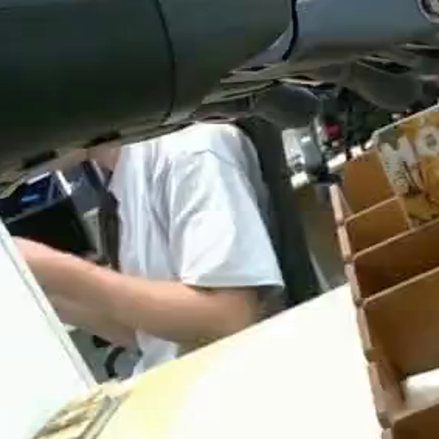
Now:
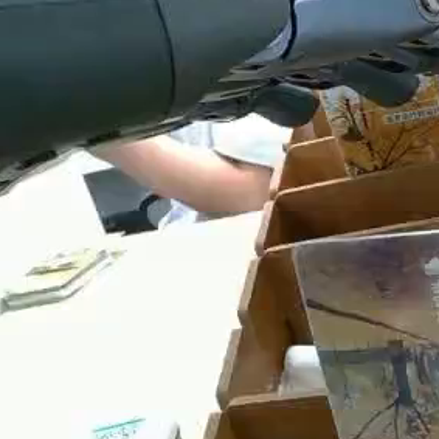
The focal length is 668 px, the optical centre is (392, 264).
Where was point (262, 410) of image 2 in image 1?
[426, 415]
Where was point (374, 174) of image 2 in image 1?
[435, 221]
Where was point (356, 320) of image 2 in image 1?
out of view
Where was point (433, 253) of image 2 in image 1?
out of view
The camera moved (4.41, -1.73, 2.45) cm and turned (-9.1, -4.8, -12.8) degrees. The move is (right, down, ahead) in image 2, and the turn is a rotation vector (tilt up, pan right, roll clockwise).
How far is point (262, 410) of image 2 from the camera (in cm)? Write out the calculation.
In image 1: (426, 415)
Lens distortion: small
With the camera's turn undone = (426, 415) rotated by (9.1, 4.8, 12.8) degrees = (459, 318)
Disparity in x = 459 − 262 = 197 px
Pixels from centre = 459 − 392 = 67 px
Depth = (focal length × move right − pixels from centre × move ahead) / disparity = (668 × 4.41 − 67 × 2.45) / 197 = (2945.88 − 164.15) / 197 = 2781.73 / 197 = 14.1 cm
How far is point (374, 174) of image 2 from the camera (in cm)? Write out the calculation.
In image 1: (435, 221)
Lens distortion: small
With the camera's turn undone = (435, 221) rotated by (9.1, 4.8, 12.8) degrees = (514, 130)
Disparity in x = 514 − 374 = 140 px
Pixels from centre = 514 − 392 = 122 px
Depth = (focal length × move right − pixels from centre × move ahead) / disparity = (668 × 4.41 − 122 × 2.45) / 140 = (2945.88 − 298.9) / 140 = 2646.98 / 140 = 18.9 cm
